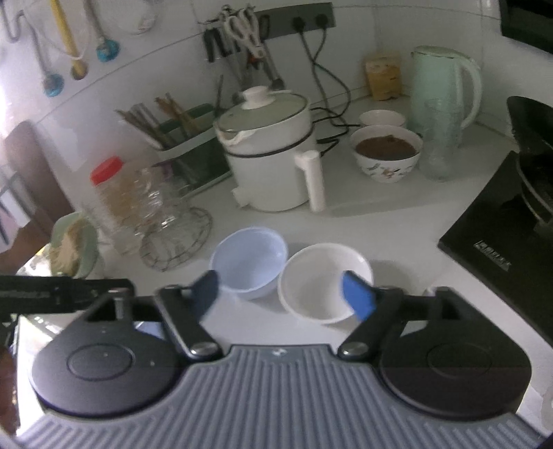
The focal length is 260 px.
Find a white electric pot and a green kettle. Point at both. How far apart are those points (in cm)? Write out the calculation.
White electric pot: at (273, 152), depth ≈ 39.3 cm
Green kettle: at (446, 90), depth ≈ 42.9 cm
Difference in the image plane ≈ 41.6 cm
Depth difference = 42.9 - 39.3 = 3.6 cm
Distance = sqrt(difference in the image plane^2 + depth difference^2) = sqrt(41.6^2 + 3.6^2) = 41.8 cm
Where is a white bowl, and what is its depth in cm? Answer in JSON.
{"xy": [321, 280], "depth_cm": 36.0}
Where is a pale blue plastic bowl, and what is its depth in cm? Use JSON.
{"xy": [249, 261], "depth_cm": 41.5}
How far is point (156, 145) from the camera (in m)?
0.50
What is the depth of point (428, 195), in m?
0.43
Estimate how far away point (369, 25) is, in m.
0.68
